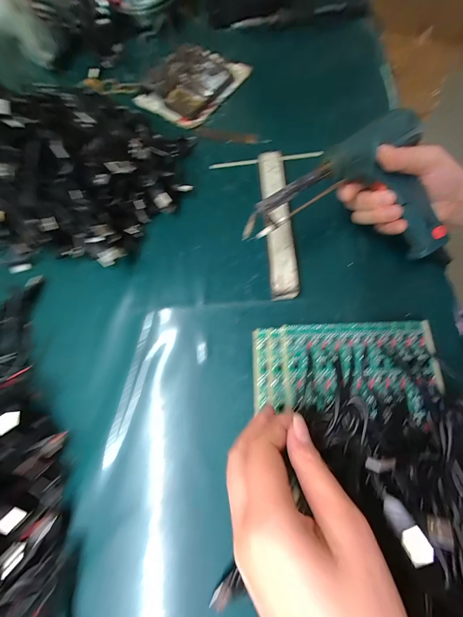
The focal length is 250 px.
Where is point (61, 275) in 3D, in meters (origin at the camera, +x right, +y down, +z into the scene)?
(-0.209, -0.041, 0.311)

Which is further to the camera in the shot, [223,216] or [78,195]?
[223,216]

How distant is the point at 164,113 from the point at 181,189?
0.165m

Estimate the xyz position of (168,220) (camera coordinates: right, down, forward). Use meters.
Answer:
(-0.082, -0.116, 0.331)

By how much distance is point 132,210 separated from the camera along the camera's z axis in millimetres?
312

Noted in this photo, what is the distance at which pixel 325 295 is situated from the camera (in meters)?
0.284

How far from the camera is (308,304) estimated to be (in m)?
0.281

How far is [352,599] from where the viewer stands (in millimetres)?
102

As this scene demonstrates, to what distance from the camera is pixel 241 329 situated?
0.278 meters

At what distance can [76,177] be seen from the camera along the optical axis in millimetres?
281

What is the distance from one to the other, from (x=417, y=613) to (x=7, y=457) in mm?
330

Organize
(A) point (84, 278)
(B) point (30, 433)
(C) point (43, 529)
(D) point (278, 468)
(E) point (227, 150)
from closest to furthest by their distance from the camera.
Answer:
(D) point (278, 468)
(C) point (43, 529)
(B) point (30, 433)
(A) point (84, 278)
(E) point (227, 150)

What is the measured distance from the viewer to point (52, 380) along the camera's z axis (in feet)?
0.894

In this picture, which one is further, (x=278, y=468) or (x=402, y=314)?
(x=402, y=314)

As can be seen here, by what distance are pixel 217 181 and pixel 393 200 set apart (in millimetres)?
214

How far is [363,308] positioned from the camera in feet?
0.893

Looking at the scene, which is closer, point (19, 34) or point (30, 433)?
point (30, 433)

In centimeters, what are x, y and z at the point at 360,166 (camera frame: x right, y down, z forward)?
(12.3, -13.5, 23.9)

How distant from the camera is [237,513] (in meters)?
0.140

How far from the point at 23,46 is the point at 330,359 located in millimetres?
666

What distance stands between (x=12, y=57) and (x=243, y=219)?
489 mm

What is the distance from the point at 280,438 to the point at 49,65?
651 millimetres

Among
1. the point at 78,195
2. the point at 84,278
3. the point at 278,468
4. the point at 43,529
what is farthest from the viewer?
the point at 84,278
